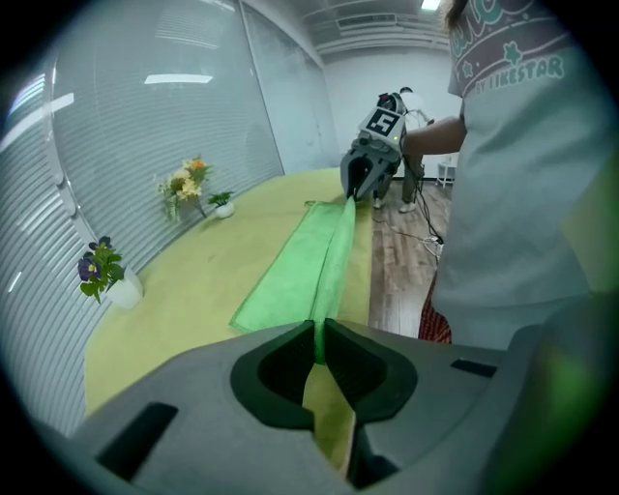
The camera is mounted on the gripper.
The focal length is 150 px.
### Give me the range from the camera to the yellow-and-orange bouquet near [186, 185]. Measure in centimetres.
approx. 36.9 cm

### Give me the range from the camera to point [348, 289]. Measure in centimetres.
approx. 14.4 cm

### Give me the range from the camera to point [333, 188]. Measure in centimetres.
approx. 42.7 cm

